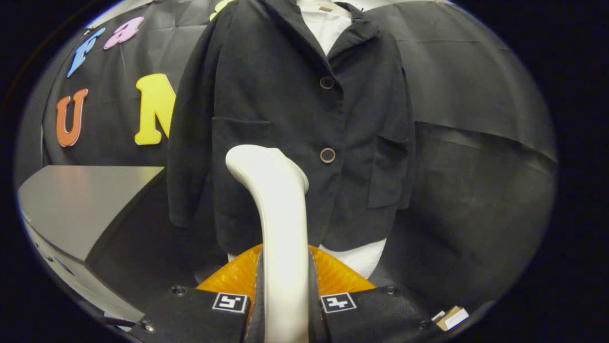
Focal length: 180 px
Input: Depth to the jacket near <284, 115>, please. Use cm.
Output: ~23.2 centimeters
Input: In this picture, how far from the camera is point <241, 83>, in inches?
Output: ~8.1 inches
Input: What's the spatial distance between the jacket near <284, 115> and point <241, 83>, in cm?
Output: ~7.8 centimeters
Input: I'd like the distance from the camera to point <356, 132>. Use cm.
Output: ~27.6 centimeters
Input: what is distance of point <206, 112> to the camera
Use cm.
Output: ~23.0 centimeters
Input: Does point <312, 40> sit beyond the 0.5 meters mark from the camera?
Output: No
